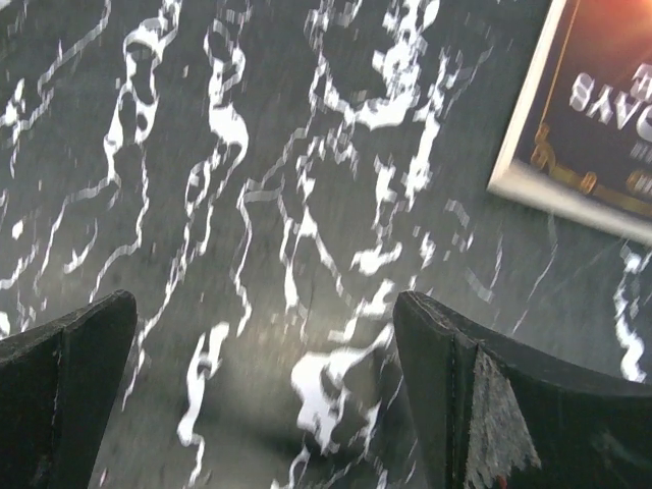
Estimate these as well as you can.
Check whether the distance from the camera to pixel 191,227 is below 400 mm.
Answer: Yes.
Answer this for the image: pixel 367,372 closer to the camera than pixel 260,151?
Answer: Yes.
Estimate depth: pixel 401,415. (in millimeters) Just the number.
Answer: 188
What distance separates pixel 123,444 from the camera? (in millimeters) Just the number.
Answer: 185
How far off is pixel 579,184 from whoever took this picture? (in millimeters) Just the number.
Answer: 201
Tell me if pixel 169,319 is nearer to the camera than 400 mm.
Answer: Yes.
